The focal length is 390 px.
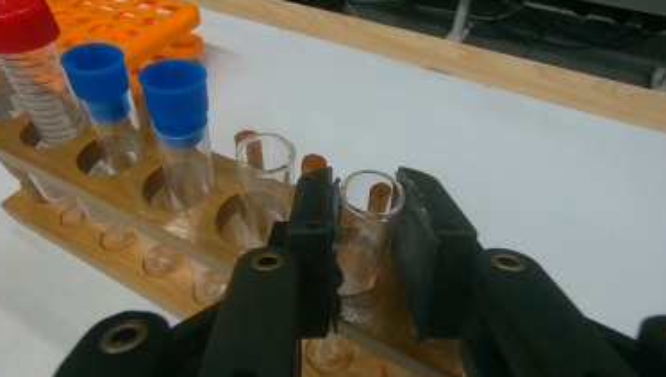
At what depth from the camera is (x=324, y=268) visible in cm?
7.6

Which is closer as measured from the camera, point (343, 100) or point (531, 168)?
point (531, 168)

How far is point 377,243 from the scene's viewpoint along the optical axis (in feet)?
0.27

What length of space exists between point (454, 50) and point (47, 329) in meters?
0.39

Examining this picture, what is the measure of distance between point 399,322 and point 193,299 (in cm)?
12.0

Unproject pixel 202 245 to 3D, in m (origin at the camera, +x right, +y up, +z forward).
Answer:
(-0.037, -0.016, 0.110)

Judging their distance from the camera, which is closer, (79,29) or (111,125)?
(111,125)

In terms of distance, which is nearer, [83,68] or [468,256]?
[468,256]

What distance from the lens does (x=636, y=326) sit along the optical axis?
18.5 cm

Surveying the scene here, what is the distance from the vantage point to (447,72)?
363 millimetres

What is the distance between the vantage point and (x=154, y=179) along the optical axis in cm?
12.9

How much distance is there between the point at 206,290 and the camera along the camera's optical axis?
0.555ft

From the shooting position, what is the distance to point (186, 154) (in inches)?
4.23

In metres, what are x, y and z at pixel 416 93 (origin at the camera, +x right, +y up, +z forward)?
(0.066, 0.075, 0.306)

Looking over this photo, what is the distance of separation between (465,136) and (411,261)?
0.692 ft

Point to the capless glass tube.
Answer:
(365, 227)

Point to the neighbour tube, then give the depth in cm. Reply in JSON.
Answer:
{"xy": [266, 186], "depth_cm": 8.9}

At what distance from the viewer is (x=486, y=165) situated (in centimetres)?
25.5

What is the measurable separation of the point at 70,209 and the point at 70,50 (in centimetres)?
12.5
